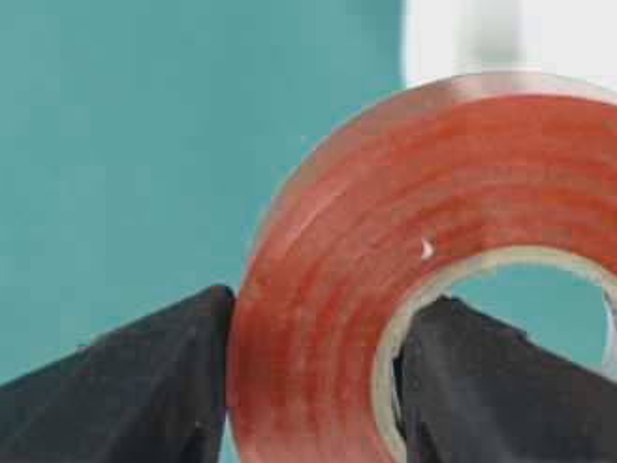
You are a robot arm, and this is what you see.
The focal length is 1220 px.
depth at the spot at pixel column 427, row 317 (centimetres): 13.4
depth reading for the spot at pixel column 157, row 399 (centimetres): 11.0
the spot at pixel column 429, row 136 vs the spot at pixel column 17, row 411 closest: spot at pixel column 17, row 411
